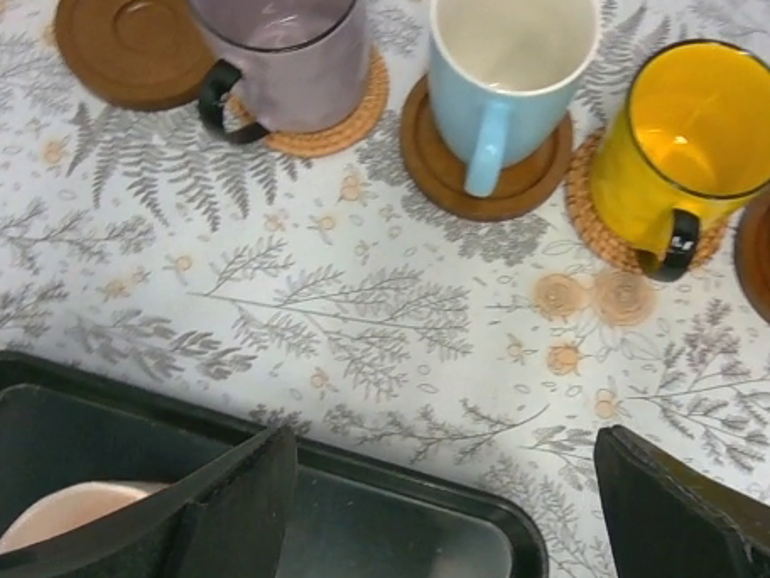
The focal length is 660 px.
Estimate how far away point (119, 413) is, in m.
0.372
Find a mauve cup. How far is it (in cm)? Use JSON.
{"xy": [276, 24], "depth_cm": 39.5}
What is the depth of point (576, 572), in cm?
37.5
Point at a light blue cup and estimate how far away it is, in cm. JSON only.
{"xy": [510, 32], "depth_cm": 36.7}
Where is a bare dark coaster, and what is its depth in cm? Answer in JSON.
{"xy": [130, 24], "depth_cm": 40.9}
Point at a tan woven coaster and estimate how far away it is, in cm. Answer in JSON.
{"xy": [348, 134], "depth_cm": 40.5}
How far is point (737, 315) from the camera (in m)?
0.409
